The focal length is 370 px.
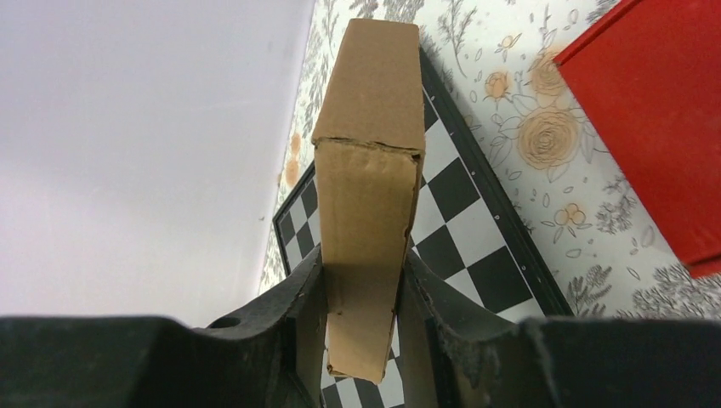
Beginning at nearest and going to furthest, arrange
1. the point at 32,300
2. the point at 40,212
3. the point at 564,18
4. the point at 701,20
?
the point at 701,20 < the point at 564,18 < the point at 40,212 < the point at 32,300

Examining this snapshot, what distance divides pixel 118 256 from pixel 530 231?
0.500 metres

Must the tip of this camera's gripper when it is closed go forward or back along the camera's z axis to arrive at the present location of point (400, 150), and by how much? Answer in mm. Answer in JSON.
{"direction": "back", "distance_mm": 61}

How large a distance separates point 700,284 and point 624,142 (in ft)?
0.251

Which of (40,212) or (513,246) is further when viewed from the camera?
(40,212)

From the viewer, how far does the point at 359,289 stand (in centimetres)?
12.4

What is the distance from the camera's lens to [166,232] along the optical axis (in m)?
0.507

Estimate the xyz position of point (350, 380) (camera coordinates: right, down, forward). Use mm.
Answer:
(-13, 171, 365)

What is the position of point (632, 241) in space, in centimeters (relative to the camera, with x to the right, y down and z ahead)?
(14.5, 1.8, 19.6)

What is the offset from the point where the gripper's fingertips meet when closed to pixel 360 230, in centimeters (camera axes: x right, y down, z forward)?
(0.0, -1.2, -4.3)

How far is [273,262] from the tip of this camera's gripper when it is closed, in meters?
0.443

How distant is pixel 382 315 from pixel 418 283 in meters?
0.038

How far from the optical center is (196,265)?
1.819ft

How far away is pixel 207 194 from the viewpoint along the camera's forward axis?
519 millimetres

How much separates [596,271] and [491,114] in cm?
12.5

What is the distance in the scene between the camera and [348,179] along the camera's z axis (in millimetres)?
95

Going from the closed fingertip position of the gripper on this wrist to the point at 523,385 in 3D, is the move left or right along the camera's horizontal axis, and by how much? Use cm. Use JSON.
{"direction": "right", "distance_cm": 1.6}

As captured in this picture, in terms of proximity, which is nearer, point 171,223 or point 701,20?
point 701,20

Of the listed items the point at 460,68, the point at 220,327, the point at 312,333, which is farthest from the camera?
the point at 460,68

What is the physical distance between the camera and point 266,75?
498 mm

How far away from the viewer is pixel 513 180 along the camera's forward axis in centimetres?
25.0

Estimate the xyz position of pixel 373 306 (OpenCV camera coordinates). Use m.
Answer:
(0.003, 0.035, 0.129)

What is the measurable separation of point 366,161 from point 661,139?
0.160 metres

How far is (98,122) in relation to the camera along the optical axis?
0.411 meters

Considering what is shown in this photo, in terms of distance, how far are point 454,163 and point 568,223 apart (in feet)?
0.277

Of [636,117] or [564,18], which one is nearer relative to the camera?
[636,117]

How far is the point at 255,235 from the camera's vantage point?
59.2 cm
